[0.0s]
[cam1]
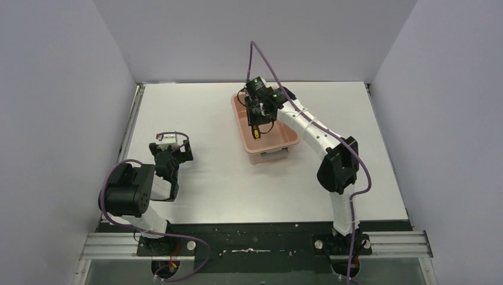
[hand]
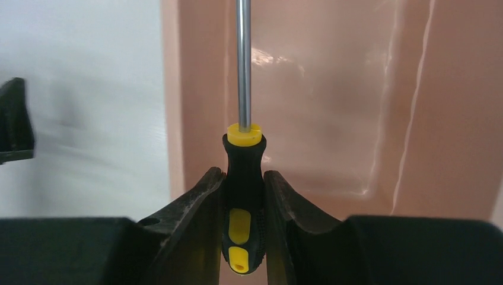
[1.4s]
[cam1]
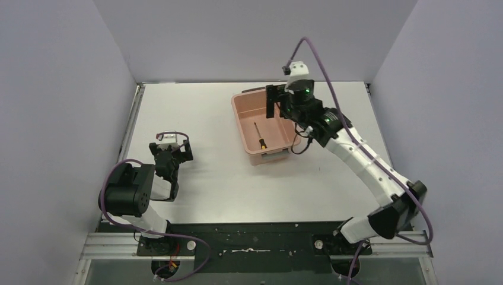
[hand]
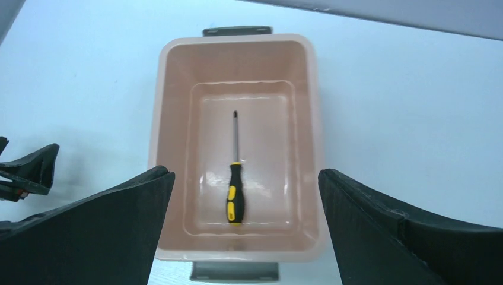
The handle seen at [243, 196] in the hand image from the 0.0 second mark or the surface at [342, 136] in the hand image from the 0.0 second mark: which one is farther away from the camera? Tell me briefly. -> The surface at [342, 136] in the hand image from the 0.0 second mark is further.
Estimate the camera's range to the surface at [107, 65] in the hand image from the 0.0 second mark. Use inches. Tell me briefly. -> 11.9 in.
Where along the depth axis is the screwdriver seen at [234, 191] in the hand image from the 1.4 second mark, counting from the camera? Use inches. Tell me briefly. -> Somewhere near 16.6 in.
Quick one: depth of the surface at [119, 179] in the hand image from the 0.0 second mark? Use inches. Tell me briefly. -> 13.5 in or so.
